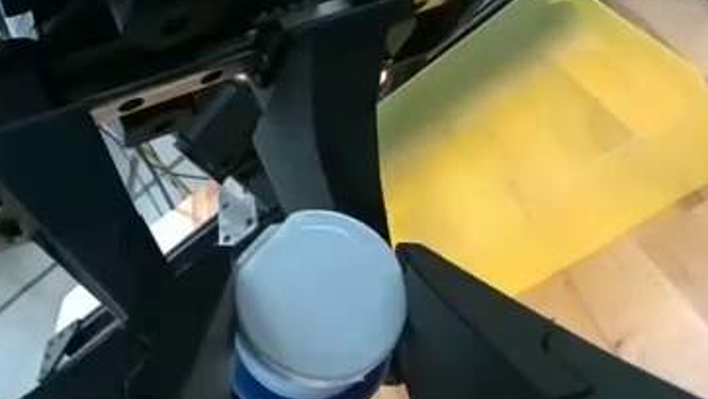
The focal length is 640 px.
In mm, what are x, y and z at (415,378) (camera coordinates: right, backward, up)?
(9, -97, -26)

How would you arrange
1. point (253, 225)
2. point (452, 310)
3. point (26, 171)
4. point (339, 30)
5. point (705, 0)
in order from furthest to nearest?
1. point (253, 225)
2. point (705, 0)
3. point (339, 30)
4. point (26, 171)
5. point (452, 310)

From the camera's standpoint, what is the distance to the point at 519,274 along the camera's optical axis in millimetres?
410

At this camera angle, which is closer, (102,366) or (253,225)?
(102,366)

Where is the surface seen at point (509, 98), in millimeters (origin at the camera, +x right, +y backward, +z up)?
(122, -526, 81)

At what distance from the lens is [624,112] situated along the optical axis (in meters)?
0.448

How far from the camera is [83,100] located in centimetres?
12.5

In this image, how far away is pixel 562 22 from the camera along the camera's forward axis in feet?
1.635

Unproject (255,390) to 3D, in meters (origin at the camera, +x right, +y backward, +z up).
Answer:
(-0.016, -0.100, -0.030)

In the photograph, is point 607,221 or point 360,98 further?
point 607,221

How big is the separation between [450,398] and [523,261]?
0.330 metres

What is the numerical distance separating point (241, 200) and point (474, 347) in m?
0.589

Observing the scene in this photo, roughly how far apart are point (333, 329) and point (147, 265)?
0.042m

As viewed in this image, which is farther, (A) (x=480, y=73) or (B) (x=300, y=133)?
(A) (x=480, y=73)

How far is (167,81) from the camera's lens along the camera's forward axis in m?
0.135

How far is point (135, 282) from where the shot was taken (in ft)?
0.376

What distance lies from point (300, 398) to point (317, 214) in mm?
29

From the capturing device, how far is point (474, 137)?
0.527 metres

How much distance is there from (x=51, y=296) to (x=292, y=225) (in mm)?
3488

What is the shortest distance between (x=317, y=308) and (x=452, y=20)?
0.110 metres

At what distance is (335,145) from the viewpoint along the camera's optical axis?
0.441 feet

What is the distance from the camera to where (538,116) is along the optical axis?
0.499 m

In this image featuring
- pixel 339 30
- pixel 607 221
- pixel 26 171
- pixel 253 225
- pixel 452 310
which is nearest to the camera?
pixel 452 310
